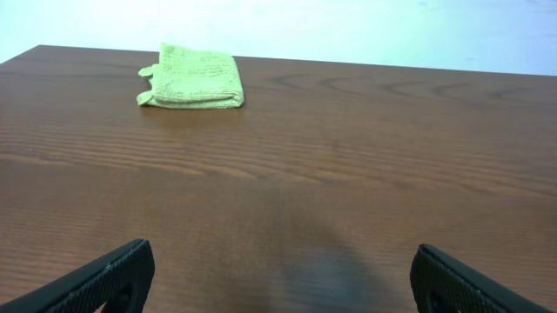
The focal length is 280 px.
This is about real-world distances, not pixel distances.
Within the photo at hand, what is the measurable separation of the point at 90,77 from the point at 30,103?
0.327 feet

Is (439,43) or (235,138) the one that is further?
(439,43)

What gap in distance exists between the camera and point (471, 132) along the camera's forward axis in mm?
415

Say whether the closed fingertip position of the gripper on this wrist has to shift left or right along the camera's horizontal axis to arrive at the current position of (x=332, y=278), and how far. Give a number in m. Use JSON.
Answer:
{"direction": "right", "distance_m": 0.045}

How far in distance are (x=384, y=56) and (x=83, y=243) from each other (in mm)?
611

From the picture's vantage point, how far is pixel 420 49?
1.951 ft

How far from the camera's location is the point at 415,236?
0.28m

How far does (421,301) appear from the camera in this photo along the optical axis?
0.09 m

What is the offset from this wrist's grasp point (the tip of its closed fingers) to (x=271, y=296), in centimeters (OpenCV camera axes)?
(-0.6, 7.9, 13.2)

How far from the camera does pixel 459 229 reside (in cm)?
28.4

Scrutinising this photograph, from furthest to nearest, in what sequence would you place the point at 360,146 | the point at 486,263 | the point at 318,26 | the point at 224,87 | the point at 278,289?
1. the point at 318,26
2. the point at 224,87
3. the point at 360,146
4. the point at 486,263
5. the point at 278,289

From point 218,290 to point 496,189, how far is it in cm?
32.7

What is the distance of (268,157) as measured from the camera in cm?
35.4

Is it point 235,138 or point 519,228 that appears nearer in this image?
point 519,228

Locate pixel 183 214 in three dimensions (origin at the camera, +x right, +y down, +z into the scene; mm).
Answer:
(-98, 58, 284)

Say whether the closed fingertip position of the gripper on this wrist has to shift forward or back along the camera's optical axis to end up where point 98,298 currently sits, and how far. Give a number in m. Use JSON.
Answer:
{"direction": "back", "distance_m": 0.026}

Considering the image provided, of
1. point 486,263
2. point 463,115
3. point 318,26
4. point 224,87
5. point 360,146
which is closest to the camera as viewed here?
point 486,263

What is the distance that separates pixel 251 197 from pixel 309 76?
310mm

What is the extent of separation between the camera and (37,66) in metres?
0.52

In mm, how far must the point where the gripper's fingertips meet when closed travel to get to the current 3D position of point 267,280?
158

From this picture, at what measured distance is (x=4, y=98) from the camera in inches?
16.90

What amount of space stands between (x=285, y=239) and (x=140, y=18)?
0.55 meters

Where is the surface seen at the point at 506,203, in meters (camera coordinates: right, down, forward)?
(0.254, 0.051, 0.313)

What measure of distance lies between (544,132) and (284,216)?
1.406 ft

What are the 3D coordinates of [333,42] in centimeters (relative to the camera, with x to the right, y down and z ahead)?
(11.1, -24.1, 59.0)

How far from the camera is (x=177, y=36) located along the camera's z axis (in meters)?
0.59
